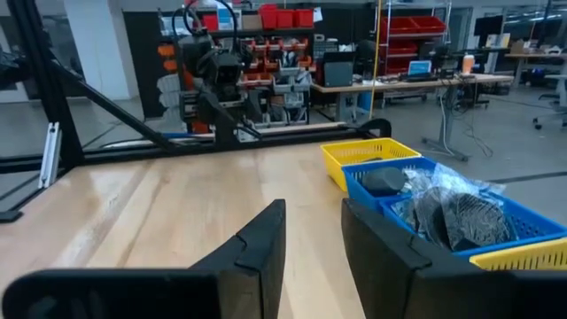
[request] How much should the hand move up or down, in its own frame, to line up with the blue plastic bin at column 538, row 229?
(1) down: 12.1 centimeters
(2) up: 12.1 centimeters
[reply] (1) down: 12.1 centimeters
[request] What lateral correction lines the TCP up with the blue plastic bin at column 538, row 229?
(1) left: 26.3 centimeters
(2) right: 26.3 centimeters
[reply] (2) right: 26.3 centimeters
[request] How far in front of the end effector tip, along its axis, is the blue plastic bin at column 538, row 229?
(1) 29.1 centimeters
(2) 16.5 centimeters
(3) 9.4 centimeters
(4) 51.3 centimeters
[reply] (2) 16.5 centimeters
